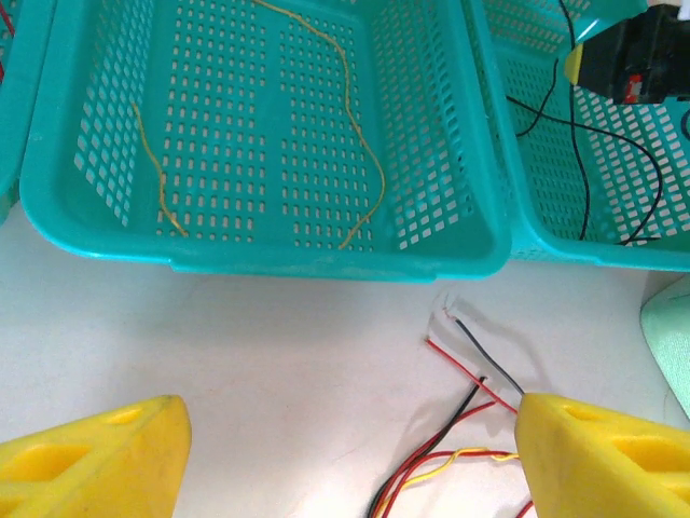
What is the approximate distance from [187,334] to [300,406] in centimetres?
9.1

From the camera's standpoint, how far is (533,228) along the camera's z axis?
28.0cm

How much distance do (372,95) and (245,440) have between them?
31.6 centimetres

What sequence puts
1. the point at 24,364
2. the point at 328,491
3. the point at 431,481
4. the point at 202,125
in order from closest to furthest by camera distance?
the point at 24,364 < the point at 328,491 < the point at 431,481 < the point at 202,125

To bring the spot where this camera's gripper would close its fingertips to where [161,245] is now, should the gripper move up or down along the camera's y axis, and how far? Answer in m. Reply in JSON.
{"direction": "up", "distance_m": 0.041}

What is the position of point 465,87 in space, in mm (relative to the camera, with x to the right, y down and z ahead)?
(87, -124, 307)

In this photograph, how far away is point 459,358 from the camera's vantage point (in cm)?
34.9

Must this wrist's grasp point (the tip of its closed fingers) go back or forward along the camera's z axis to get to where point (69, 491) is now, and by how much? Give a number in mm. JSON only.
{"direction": "back", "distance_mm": 35}

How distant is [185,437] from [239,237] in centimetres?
22.8

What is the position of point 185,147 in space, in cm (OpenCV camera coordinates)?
(-12.1, -8.4, 31.9)

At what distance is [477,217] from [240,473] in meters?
0.22

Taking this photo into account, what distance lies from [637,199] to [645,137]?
0.218 feet

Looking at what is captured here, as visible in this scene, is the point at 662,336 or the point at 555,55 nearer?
the point at 662,336

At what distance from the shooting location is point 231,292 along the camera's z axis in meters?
0.30

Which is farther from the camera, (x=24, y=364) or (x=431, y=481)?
(x=431, y=481)

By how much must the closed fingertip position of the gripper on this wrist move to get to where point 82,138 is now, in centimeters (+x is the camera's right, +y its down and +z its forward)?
(-13.5, -9.5, 11.9)

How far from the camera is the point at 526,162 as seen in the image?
460 millimetres

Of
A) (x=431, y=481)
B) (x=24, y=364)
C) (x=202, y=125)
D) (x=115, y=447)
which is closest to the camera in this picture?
(x=115, y=447)

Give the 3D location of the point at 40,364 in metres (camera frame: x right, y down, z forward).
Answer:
(-0.179, 0.062, 0.245)

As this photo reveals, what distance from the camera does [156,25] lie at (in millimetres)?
340

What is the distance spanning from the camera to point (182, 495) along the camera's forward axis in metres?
0.25

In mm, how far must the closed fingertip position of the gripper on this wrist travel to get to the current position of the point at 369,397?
227

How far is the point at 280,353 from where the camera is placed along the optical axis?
0.30m

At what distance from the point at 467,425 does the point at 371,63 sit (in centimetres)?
34.1

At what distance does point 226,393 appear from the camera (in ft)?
0.91

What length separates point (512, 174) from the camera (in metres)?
0.29

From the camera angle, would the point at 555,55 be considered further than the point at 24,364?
Yes
